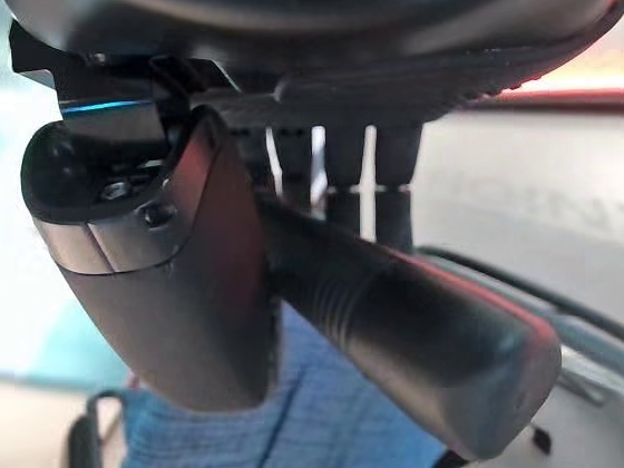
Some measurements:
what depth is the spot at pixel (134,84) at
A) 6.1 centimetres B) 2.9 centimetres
A
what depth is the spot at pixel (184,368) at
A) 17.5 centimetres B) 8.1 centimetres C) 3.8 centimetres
B
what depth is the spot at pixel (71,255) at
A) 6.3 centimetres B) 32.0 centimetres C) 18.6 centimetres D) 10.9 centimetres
A
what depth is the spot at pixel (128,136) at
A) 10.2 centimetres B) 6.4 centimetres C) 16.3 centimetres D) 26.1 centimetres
B
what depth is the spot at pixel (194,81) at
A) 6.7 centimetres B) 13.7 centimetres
A
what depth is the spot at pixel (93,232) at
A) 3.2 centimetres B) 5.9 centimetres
B
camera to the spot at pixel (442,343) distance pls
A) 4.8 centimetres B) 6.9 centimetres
B
